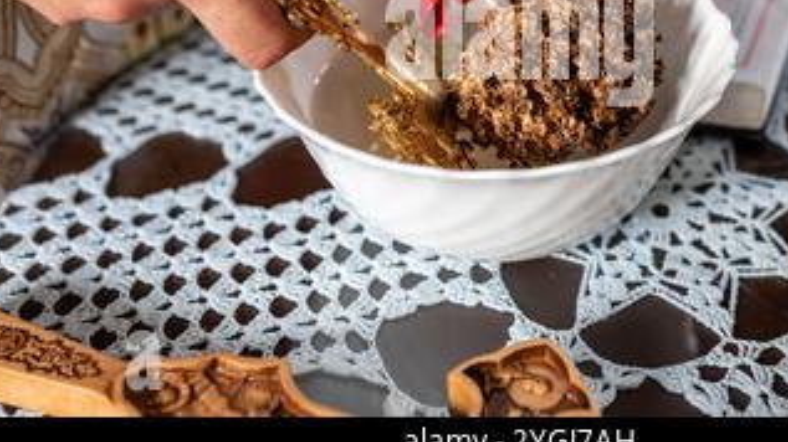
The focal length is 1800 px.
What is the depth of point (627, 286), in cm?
67.7
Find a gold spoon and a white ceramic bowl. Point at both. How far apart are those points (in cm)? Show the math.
Gold spoon: pixel (406, 98), depth ≈ 68.2 cm
White ceramic bowl: pixel (505, 194), depth ≈ 62.9 cm
Offset across the image ≈ 5.0 cm
Depth offset = 68.2 − 62.9 = 5.3 cm
Distance = √(offset across the image² + depth offset²) = √(5.0² + 5.3²) = 7.3 cm
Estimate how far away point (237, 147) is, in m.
0.756
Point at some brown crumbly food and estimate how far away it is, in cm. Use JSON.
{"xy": [553, 95], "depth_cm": 66.0}
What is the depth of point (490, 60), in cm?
66.1
